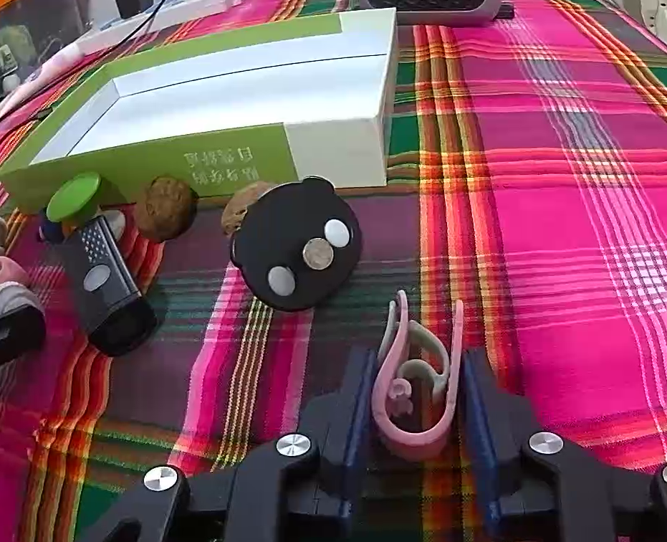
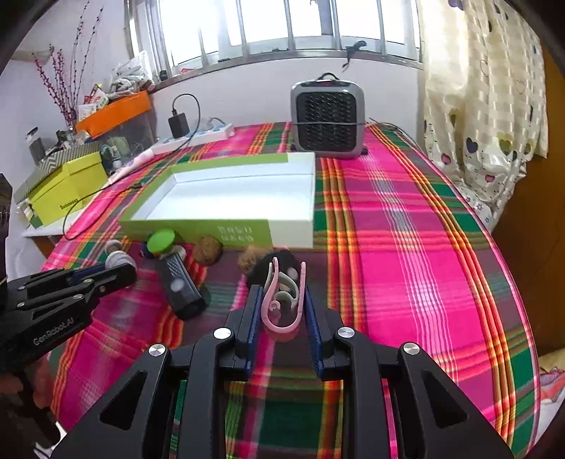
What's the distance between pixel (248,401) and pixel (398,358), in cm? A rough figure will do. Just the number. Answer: 10
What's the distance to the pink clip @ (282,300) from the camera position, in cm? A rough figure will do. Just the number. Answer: 12
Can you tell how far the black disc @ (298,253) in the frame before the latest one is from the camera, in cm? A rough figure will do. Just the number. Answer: 15
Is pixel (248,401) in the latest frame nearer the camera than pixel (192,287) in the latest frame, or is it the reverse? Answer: pixel (248,401) in the latest frame
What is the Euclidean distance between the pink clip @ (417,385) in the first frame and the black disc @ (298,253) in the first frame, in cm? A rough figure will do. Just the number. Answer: 6
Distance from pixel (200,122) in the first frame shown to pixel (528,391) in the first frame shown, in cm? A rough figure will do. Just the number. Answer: 24
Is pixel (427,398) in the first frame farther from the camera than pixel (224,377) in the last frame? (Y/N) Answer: Y
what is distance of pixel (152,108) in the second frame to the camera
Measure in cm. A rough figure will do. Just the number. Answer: 59
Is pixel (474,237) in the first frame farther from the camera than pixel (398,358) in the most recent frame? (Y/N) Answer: Y
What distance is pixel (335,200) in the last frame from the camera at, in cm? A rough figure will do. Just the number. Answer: 25
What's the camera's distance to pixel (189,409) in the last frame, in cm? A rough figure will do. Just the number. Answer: 4
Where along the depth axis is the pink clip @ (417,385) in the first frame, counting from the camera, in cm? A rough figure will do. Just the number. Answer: 11
